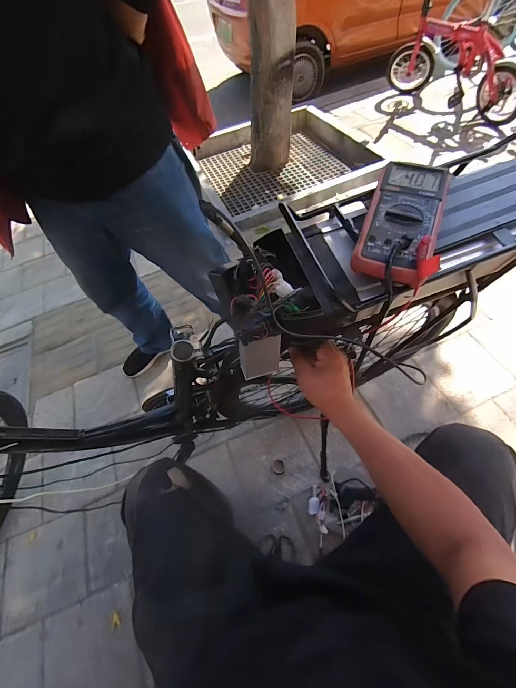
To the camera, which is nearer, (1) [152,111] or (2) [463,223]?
(2) [463,223]

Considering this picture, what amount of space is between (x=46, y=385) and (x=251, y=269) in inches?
43.19

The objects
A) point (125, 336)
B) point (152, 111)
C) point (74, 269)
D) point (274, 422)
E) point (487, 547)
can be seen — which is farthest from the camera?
point (125, 336)

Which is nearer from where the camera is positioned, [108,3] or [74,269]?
[108,3]

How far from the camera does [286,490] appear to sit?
0.922 metres

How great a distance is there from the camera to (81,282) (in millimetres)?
846

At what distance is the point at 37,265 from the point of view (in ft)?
5.089

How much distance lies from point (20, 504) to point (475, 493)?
45.96 inches

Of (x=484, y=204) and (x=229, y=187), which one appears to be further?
(x=229, y=187)

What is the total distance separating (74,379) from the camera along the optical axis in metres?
1.166

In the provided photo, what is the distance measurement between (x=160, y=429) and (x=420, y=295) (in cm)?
59.7

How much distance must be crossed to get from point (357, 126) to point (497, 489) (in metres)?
2.652

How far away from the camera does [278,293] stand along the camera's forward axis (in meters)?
0.381

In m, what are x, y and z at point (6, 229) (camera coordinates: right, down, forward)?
(-0.552, -0.250, 0.686)

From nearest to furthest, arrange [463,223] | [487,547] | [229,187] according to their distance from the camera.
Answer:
[487,547] < [463,223] < [229,187]

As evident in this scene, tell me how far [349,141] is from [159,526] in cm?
245.7

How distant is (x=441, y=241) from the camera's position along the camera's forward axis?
0.437 meters

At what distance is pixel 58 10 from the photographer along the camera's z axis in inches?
17.73

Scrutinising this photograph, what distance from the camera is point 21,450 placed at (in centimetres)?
53.4

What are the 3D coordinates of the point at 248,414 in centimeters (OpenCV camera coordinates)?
(-2.3, 17.7, 77.9)

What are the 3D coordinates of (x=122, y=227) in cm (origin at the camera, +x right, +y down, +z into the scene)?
(-30.7, -26.4, 71.0)

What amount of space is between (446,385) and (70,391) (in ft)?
4.331

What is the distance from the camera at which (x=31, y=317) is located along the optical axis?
4.505ft
